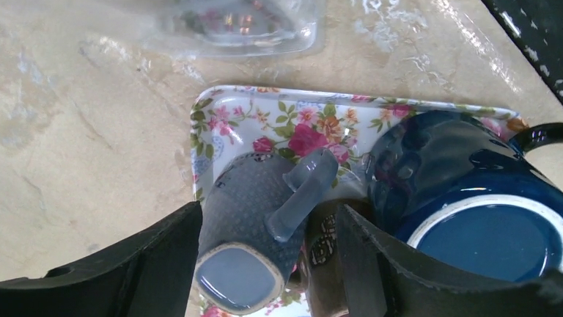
Which direction, left or right, in the camera's frame, would you tell someone to slide the blue mug at (467, 203) so it sits level with the gripper side to side?
=> left
If I tell the robot to shift its gripper leftward in the camera frame, will that help it reach the blue mug at (467, 203)?
=> no
